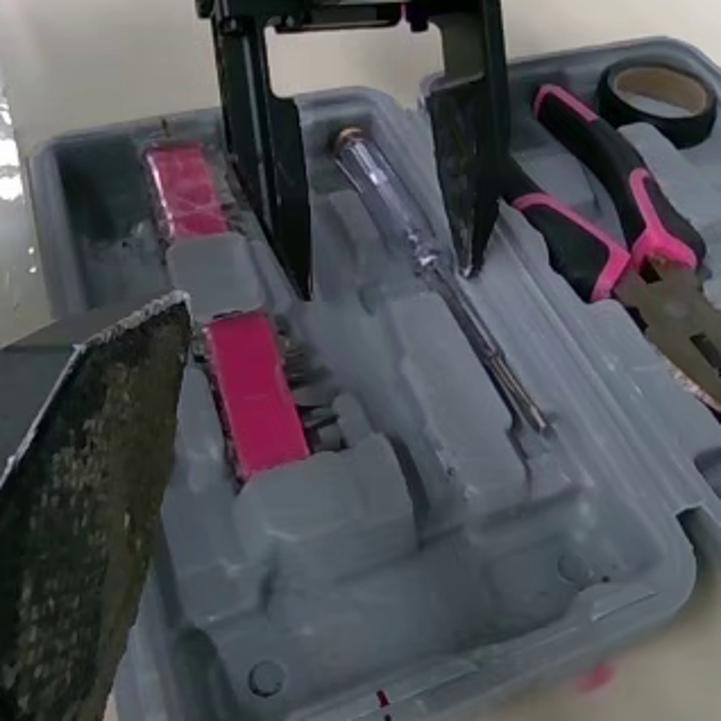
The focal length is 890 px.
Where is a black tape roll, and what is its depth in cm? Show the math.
Location: (667, 85)
Endpoints: (602, 80), (713, 121)
Size in the image = √((713 - 602)² + (121 - 80)²) = 118 px
Physical size ≈ 4.1 cm
Depth = focal length × physical size / size in the image = 890 × 4.1 / 118 = 30.9 cm
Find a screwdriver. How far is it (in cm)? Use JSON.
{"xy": [404, 230], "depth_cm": 26.7}
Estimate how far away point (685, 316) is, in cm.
24.3
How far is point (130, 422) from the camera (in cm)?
8.2
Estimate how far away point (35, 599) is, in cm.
6.4
